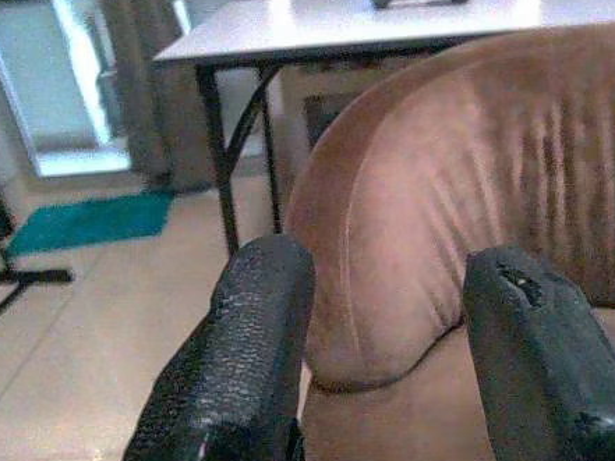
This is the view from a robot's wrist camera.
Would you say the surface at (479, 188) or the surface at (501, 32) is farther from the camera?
the surface at (501, 32)
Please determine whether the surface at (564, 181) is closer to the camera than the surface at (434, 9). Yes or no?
yes
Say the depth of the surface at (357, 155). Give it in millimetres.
approximately 673 millimetres
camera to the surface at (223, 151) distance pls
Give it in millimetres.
approximately 1019 millimetres
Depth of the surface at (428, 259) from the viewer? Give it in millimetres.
approximately 704 millimetres
